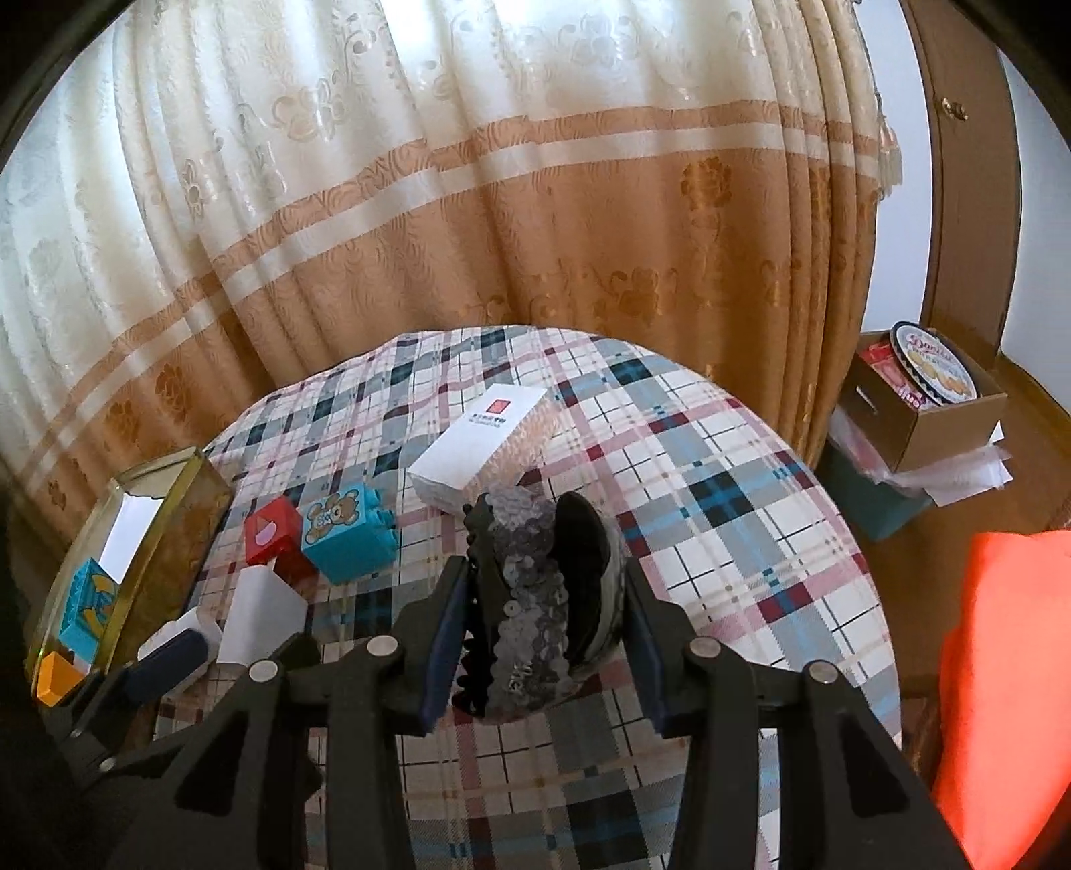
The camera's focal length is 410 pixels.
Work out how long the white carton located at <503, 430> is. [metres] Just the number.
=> 0.083
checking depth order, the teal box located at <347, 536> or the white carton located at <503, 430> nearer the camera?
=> teal box
